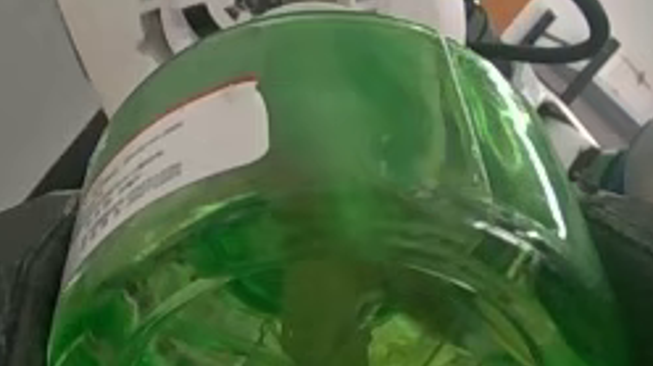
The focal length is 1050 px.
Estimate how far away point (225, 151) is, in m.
0.076
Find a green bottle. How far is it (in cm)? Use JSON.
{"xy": [338, 356], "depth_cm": 7.7}
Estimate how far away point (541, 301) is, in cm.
7.3
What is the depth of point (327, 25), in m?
0.091
